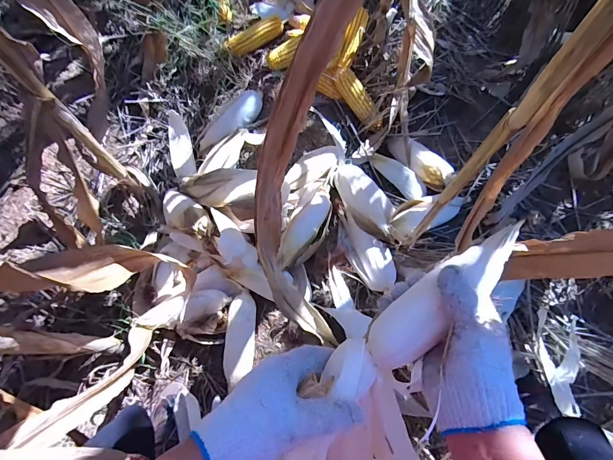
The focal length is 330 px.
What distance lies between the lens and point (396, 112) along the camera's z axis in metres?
0.803

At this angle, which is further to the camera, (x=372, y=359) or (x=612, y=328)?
(x=612, y=328)

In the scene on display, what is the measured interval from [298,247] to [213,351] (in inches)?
11.31

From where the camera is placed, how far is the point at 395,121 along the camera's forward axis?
813 millimetres

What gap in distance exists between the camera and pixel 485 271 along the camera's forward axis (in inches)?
12.16

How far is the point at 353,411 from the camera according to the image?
0.265 metres

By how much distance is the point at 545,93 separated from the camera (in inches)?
12.02

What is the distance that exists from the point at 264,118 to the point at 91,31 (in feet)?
1.251

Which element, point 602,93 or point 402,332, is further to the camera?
point 602,93

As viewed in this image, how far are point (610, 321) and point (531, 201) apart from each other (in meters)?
0.296

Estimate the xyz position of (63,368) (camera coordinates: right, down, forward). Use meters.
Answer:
(-0.489, 0.278, 0.672)

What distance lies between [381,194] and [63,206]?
76.7 cm

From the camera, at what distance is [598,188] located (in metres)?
0.839

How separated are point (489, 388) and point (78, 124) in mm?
656

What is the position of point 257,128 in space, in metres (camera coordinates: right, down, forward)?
(-0.123, -0.255, 0.838)

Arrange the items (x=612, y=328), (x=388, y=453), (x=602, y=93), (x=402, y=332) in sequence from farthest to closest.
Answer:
(x=602, y=93)
(x=612, y=328)
(x=388, y=453)
(x=402, y=332)

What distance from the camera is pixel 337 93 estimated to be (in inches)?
33.32

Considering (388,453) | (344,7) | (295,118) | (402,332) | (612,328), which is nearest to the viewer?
(344,7)

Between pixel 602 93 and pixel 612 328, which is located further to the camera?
pixel 602 93

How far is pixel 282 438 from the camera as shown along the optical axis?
0.255 m

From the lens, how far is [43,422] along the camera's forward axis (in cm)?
41.0

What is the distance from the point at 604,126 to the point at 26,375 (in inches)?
49.71

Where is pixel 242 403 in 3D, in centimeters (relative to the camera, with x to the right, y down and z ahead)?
(-5.0, 13.4, 26.0)
